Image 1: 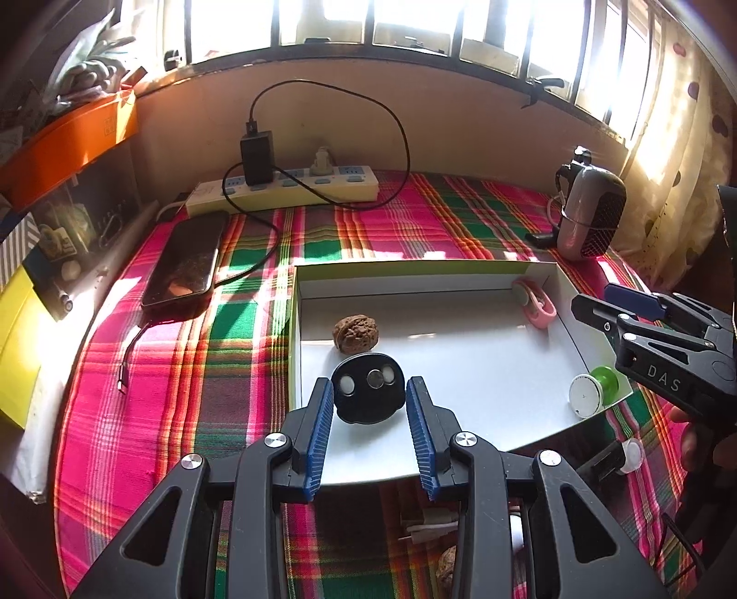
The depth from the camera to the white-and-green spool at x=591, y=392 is 5.9 in.
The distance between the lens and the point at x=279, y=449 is 2.7 in.
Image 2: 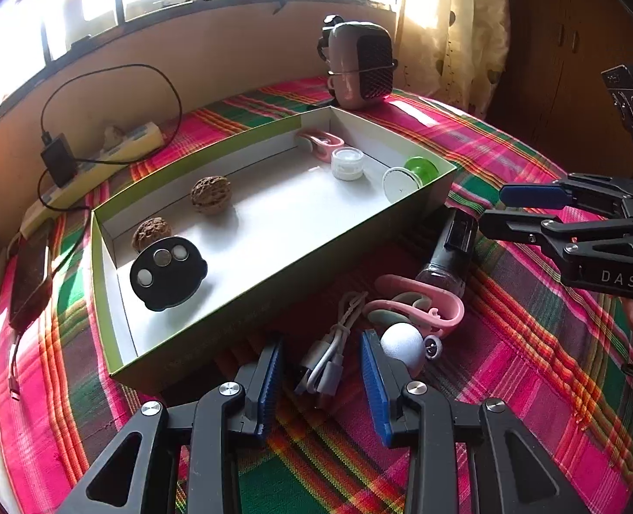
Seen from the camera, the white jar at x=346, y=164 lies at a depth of 7.9 in.
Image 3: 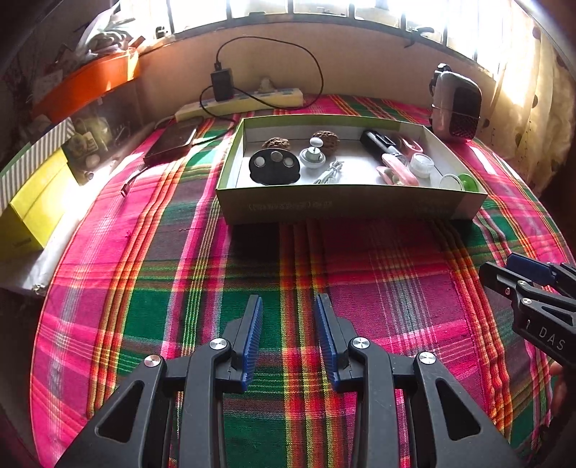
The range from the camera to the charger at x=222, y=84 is 13.1 in.
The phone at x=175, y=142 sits 10.3 in from the camera.
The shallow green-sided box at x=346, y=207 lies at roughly 6.2 in from the camera.
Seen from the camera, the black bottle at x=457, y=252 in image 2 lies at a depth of 5.2 in.
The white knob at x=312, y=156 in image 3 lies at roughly 7.9 in from the camera.
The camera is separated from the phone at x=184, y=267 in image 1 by 8.9 in.
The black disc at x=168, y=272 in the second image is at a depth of 5.2 in.
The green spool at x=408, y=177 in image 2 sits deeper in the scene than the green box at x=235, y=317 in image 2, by 2.1 in.
